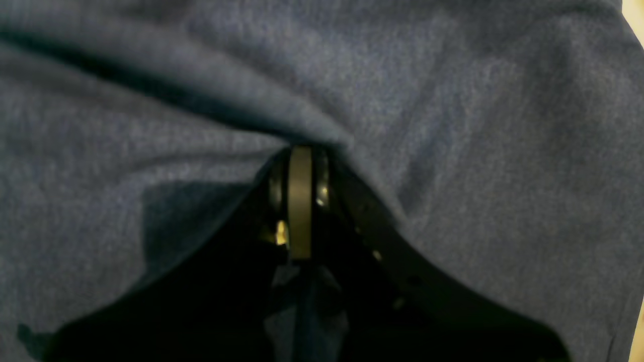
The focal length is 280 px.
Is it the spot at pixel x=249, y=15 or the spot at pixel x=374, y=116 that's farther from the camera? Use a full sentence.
Between the spot at pixel x=249, y=15 and the spot at pixel x=374, y=116, the object deeper in the scene is the spot at pixel x=374, y=116.
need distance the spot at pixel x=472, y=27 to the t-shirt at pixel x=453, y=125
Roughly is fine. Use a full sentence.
The distance of the spot at pixel x=472, y=27 from the t-shirt at pixel x=453, y=125 is about 5 centimeters.
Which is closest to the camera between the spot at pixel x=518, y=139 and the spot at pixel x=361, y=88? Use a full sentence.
Looking at the spot at pixel x=518, y=139 and the spot at pixel x=361, y=88, what sits nearer the lens is the spot at pixel x=361, y=88.
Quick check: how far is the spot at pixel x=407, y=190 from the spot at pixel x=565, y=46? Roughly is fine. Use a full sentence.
As the crow flies, the spot at pixel x=407, y=190 to the spot at pixel x=565, y=46 is 11 centimeters.
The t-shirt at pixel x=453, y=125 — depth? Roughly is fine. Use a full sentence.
In this image, the depth of the t-shirt at pixel x=453, y=125 is roughly 13 centimeters.
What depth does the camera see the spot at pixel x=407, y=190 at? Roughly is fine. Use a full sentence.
From the viewpoint of this photo, the spot at pixel x=407, y=190 is 13 centimeters away.
